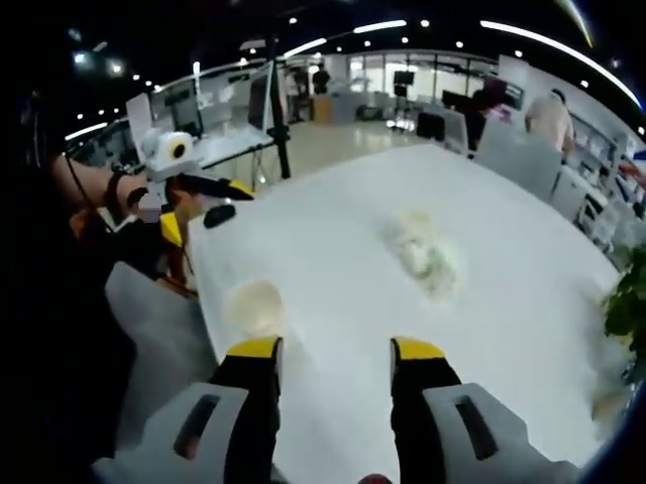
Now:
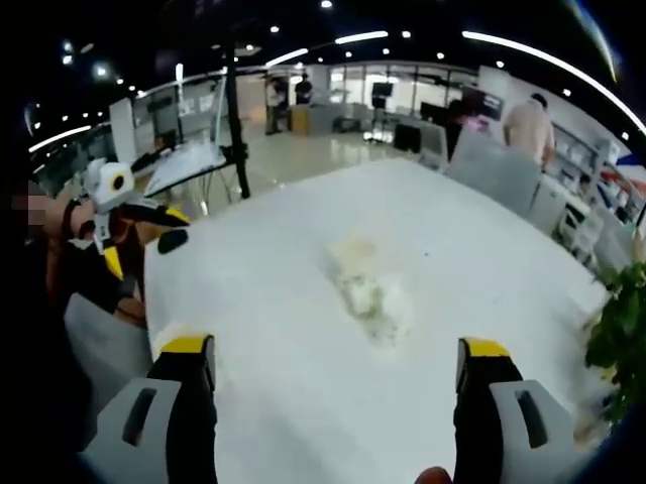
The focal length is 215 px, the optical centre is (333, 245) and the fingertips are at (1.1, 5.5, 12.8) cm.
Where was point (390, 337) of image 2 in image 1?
[448, 289]
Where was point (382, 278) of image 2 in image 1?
[436, 242]
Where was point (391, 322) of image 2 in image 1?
[450, 275]
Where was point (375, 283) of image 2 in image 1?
[431, 245]
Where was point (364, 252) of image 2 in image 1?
[420, 219]
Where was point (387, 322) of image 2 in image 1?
[446, 274]
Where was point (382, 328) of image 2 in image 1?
[440, 282]
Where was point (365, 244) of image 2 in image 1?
[420, 212]
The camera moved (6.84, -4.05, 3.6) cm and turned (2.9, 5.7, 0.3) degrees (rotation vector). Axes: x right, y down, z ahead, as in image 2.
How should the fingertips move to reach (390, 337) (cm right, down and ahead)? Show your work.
In image 1: (448, 289)
Lens distortion: too large to triangulate
Depth: about 27.3 cm
Right of the camera: about 7.8 cm
Down from the camera: about 12.8 cm
Offset = (right, down, depth) - fingertips = (7.8, 12.8, 27.3) - (1.1, 5.5, 12.8) = (6.7, 7.3, 14.5) cm
Would the fingertips close on that exact spot? no
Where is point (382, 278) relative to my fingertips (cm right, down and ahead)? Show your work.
In image 1: (436, 242)
Lens distortion: too large to triangulate
Depth: about 32.6 cm
Right of the camera: about 7.5 cm
Down from the camera: about 5.2 cm
Offset = (right, down, depth) - fingertips = (7.5, 5.2, 32.6) - (1.1, 5.5, 12.8) = (6.4, -0.3, 19.8) cm
Would the fingertips close on that exact spot? no
